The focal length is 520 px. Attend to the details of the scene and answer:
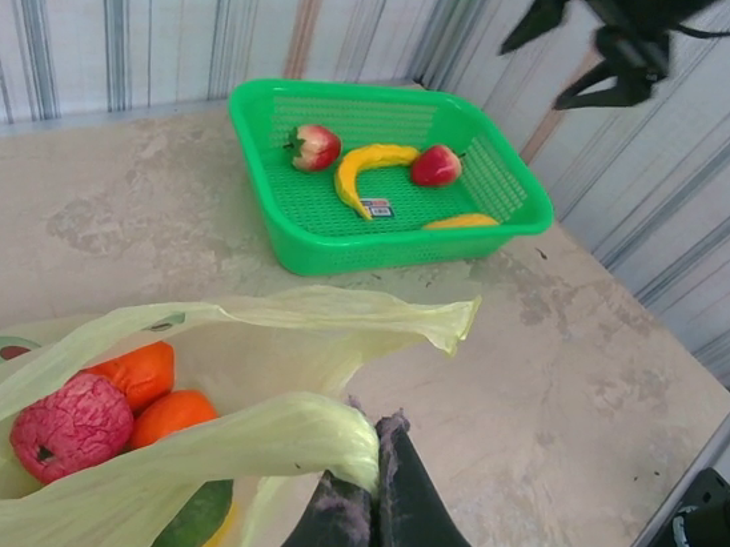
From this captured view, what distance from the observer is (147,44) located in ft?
2.054

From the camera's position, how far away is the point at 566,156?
0.833m

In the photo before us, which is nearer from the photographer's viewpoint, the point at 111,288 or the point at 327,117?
the point at 111,288

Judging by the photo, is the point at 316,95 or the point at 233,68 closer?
the point at 316,95

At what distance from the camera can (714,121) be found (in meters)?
0.668

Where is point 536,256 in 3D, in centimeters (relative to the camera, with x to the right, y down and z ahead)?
(24.4, -2.5, 74.0)

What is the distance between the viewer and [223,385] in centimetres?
41.6

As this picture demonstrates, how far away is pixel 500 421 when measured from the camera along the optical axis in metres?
0.545

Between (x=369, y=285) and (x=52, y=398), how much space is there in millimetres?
346

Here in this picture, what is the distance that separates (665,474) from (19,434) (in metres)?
0.615

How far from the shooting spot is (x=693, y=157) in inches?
27.56

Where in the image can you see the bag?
(344,314)

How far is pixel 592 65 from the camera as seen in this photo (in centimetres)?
76.3

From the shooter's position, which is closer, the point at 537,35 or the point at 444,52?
the point at 537,35

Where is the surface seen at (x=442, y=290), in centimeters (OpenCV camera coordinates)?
(9.5, 2.1, 63.4)

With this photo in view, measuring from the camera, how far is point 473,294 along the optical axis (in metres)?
0.648

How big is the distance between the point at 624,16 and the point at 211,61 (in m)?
0.530

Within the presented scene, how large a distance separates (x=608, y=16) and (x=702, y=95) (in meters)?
0.414
